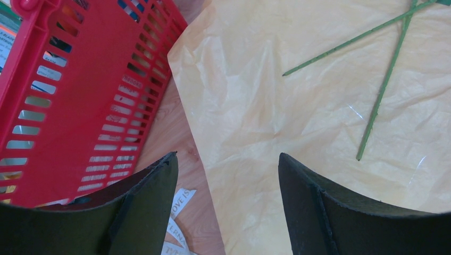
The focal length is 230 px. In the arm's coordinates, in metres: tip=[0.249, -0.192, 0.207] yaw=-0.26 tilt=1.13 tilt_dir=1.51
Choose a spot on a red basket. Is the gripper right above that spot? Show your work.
Red basket: pixel (85, 77)
Where the gripper would land: (279, 167)
Gap right in the picture ≈ -0.190 m
Gap up in the picture ≈ 0.097 m
Picture right, in the arm's axes = (cos(yaw), sin(yaw)) = (cos(-0.26), sin(-0.26)) = (0.966, -0.257)
Picture up, in the arm's axes = (-sin(yaw), cos(yaw)) = (0.257, 0.966)
Move = gap right · picture right + gap up · picture up = -0.190 · (0.966, -0.257) + 0.097 · (0.257, 0.966) = (-0.159, 0.143) m
Goal = tip + move = (0.249, -0.192) + (-0.159, 0.143) = (0.090, -0.049) m
Length of the move = √((-0.159)² + 0.143²) = 0.214 m
Lined up (within 0.02 m)? 0.214 ≥ 0.02, so no
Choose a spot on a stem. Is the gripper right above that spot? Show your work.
Stem: pixel (299, 66)
Where the gripper would land: (279, 167)
Gap right in the picture ≈ 0.036 m
Gap up in the picture ≈ 0.145 m
Picture right, in the arm's axes = (cos(yaw), sin(yaw)) = (cos(-0.26), sin(-0.26)) = (0.966, -0.257)
Picture up, in the arm's axes = (-sin(yaw), cos(yaw)) = (0.257, 0.966)
Move = gap right · picture right + gap up · picture up = 0.036 · (0.966, -0.257) + 0.145 · (0.257, 0.966) = (0.072, 0.131) m
Goal = tip + move = (0.249, -0.192) + (0.072, 0.131) = (0.321, -0.061) m
Length of the move = √(0.072² + 0.131²) = 0.149 m
Lined up (within 0.02 m)? 0.149 ≥ 0.02, so no
